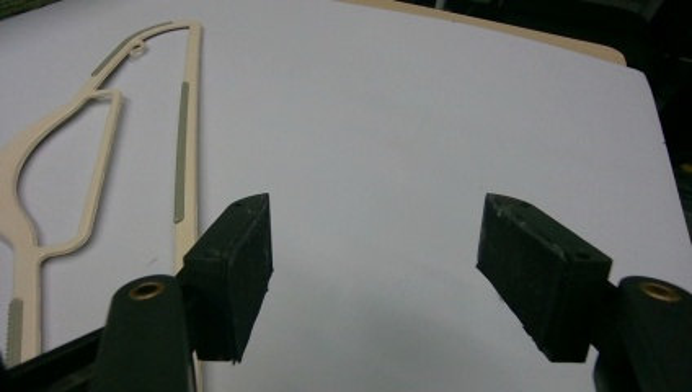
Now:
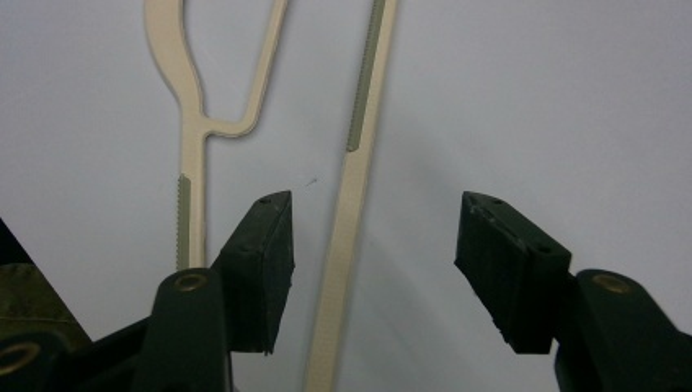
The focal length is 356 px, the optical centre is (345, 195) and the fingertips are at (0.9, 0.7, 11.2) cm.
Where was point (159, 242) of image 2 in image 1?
out of view
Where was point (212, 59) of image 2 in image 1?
[46, 206]
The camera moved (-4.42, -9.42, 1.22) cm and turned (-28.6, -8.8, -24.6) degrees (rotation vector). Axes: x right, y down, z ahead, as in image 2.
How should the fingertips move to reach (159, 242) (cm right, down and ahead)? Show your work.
In image 1: out of view, so can't triangulate
Depth ≈ 16.4 cm
Right of the camera = (x − centre x) × depth ÷ focal length = (159 − 345) × 16.4 ÷ 356 = -8.6 cm
Down from the camera = (y − centre y) × depth ÷ focal length = (242 − 195) × 16.4 ÷ 356 = 2.2 cm
Offset = (right, down, depth) − fingertips = (-8.6, 2.2, 16.4) − (0.9, 0.7, 11.2) = (-9.5, 1.5, 5.2) cm
Between the fingers? no
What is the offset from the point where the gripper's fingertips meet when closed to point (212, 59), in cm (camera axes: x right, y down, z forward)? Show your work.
In image 1: (46, 206)
Lens distortion: small
Corrected for the turn = (46, 206) rotated by (28.6, 8.8, 24.6) degrees = (142, -104)
Parallax in y = -104 − 59 = -163 px
Pixels from centre = -104 − 195 = -299 px
Depth = (focal length × move down − pixels from centre × move ahead) ÷ parallax = (356 × (-9.42) − (-299) × 1.22) ÷ (-163) = (-3353.52 − (-364.78)) ÷ (-163) = -2988.74 ÷ (-163) = 18.3 cm
Right of the camera = (x − centre x) × depth ÷ focal length = (212 − 345) × 18.3 ÷ 356 = -6.8 cm
Down from the camera = (y − centre y) × depth ÷ focal length = (59 − 195) × 18.3 ÷ 356 = -7.0 cm
Offset = (right, down, depth) − fingertips = (-6.8, -7.0, 18.3) − (0.9, 0.7, 11.2) = (-7.7, -7.7, 7.1) cm
Between the fingers? no
